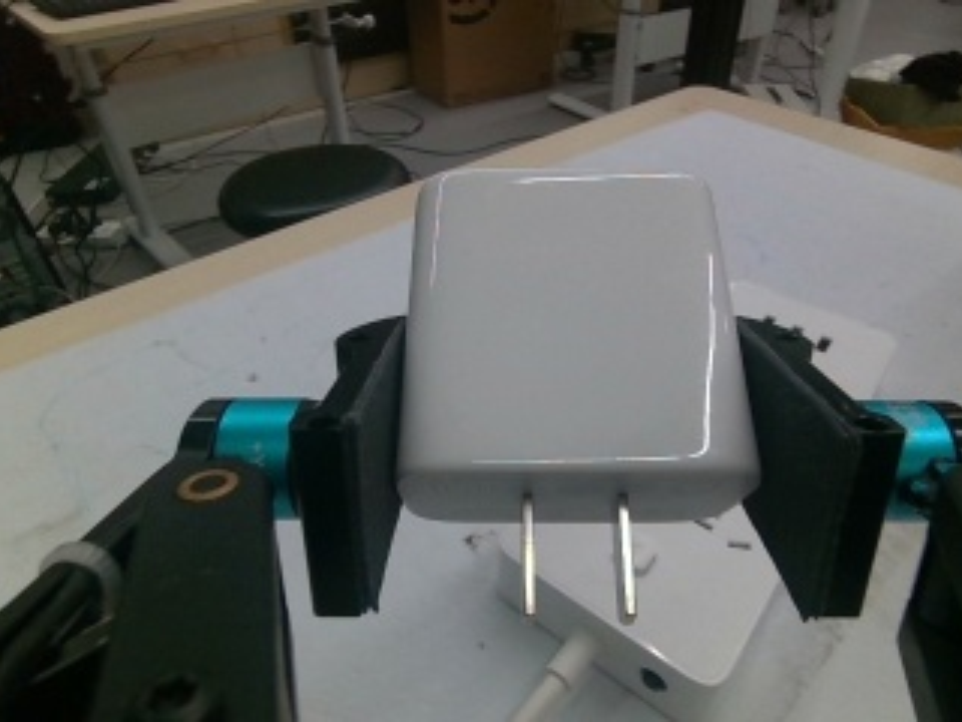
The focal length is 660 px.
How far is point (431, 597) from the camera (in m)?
0.244
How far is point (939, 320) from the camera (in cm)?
37.5
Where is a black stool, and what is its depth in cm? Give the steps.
Location: (302, 182)
Endpoints: (222, 209), (384, 153)
Size in the image = √((384 − 222)² + (209 − 153)²) = 171 px
Physical size ≈ 28.2 cm
Depth = focal length × physical size / size in the image = 660 × 28.2 / 171 = 108.8 cm
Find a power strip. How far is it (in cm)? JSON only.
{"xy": [668, 654], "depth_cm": 19.7}
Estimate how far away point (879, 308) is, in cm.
38.6
